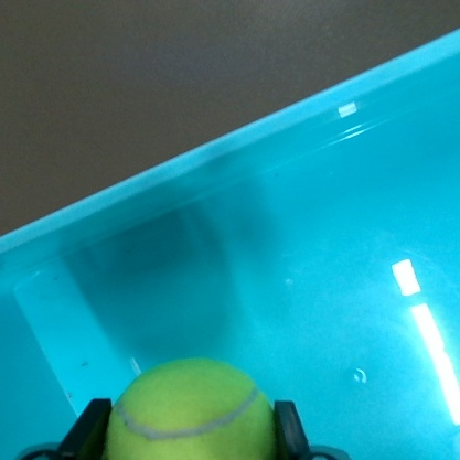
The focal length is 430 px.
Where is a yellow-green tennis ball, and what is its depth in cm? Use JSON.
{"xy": [190, 457], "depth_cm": 11.9}
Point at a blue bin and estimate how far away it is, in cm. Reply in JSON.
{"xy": [364, 248], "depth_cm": 19.9}
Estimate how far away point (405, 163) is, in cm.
18.7
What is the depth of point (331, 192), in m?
0.194
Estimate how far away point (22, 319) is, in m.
0.225
